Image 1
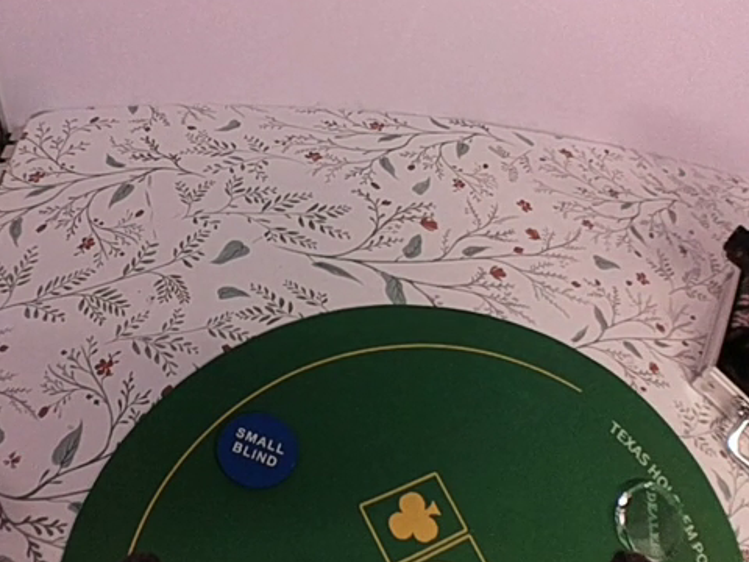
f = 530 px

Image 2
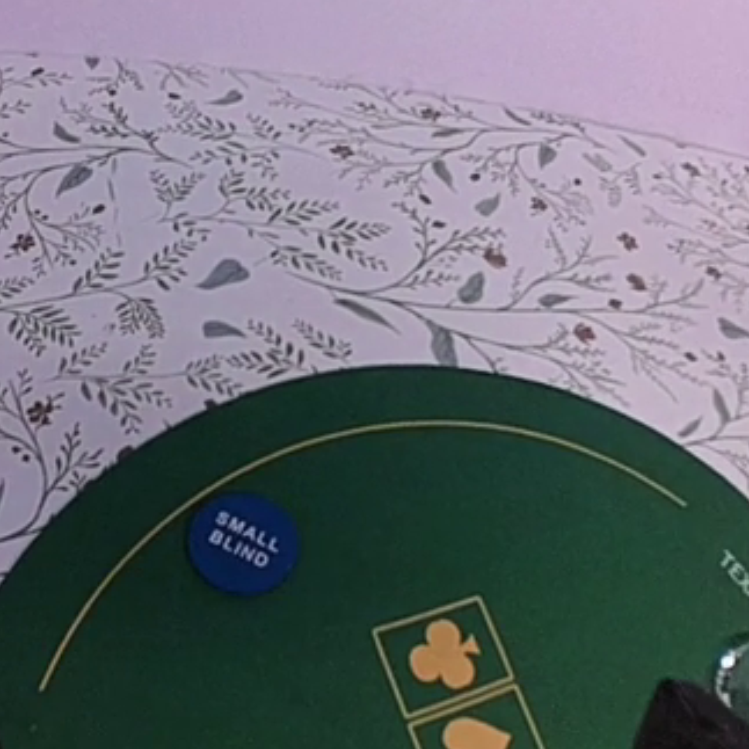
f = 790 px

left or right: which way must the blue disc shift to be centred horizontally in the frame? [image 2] Right
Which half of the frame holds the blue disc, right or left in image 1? Left
